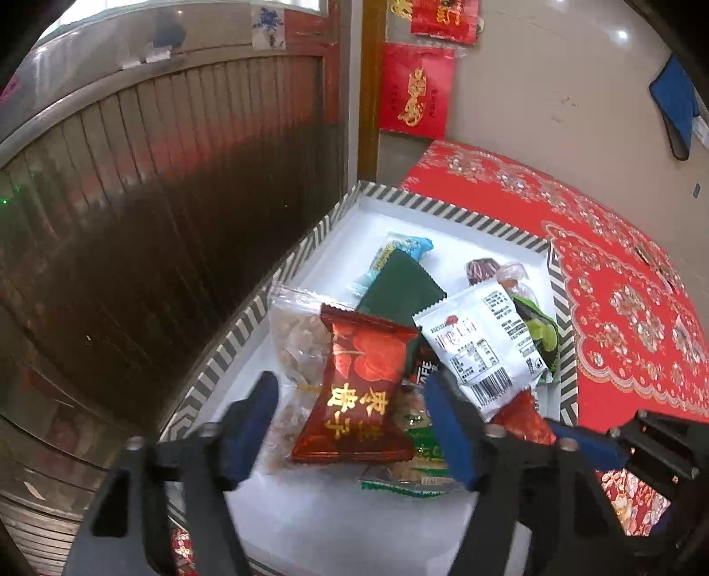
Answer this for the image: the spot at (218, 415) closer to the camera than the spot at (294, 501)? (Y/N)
N

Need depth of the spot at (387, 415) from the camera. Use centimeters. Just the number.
10.9

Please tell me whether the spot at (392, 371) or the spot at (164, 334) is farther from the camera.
spot at (164, 334)

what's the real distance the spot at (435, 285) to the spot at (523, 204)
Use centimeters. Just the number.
31.6

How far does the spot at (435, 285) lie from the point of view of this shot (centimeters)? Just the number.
19.8

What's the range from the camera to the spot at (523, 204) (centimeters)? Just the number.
36.3

